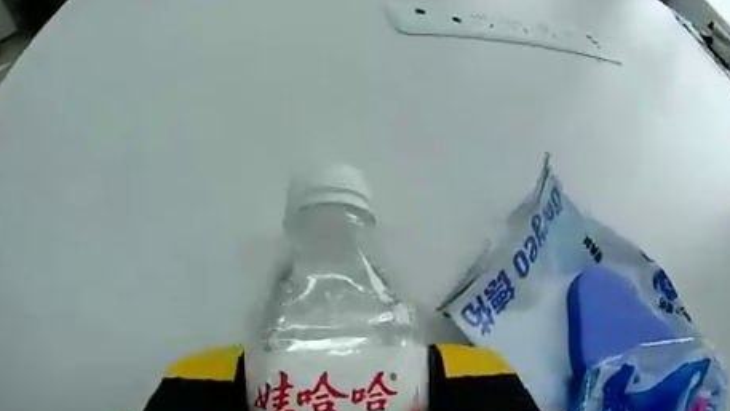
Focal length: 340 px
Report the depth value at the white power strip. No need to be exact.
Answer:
around 25 centimeters
